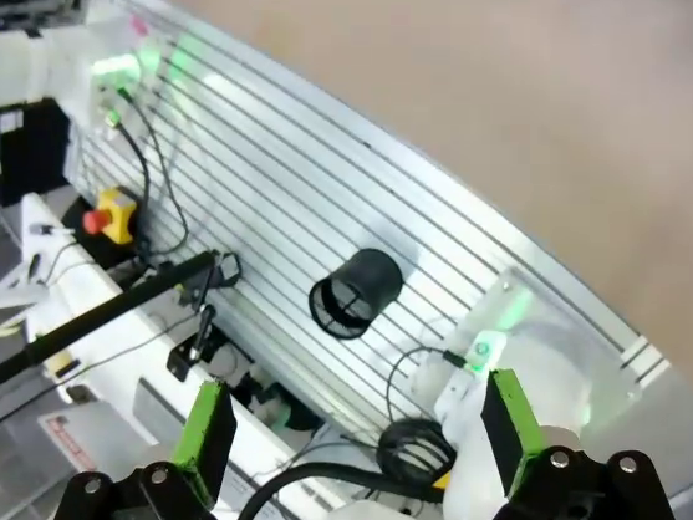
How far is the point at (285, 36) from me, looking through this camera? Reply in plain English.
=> Seen from the camera, the point at (285, 36) lies at a depth of 37.3cm.
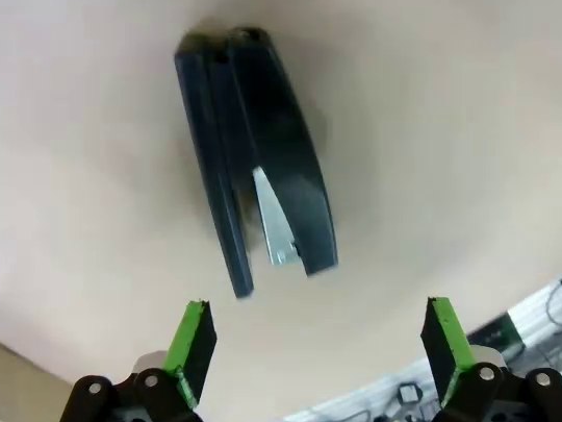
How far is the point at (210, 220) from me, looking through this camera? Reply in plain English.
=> Seen from the camera, the point at (210, 220) lies at a depth of 19.2cm.
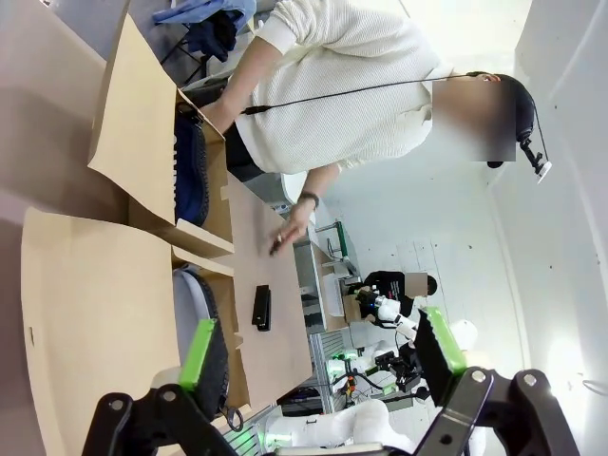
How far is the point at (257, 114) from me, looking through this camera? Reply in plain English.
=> Seen from the camera, the point at (257, 114) lies at a depth of 87.3cm.
